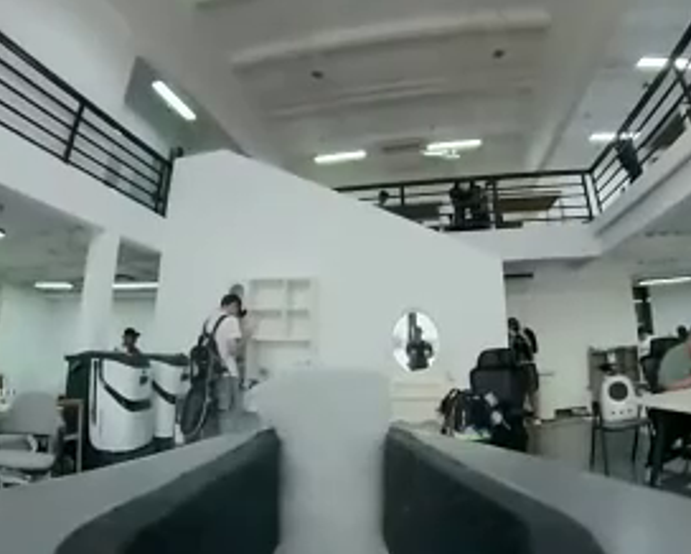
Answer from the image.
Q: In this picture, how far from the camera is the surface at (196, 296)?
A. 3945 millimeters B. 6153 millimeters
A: A. 3945 millimeters
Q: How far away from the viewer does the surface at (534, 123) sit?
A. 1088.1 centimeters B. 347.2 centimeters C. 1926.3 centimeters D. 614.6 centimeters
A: D. 614.6 centimeters
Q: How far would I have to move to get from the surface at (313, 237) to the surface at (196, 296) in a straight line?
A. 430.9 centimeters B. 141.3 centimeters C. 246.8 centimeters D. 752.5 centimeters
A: B. 141.3 centimeters
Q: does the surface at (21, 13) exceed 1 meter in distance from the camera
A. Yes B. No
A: A. Yes
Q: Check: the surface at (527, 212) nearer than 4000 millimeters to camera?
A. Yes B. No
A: B. No
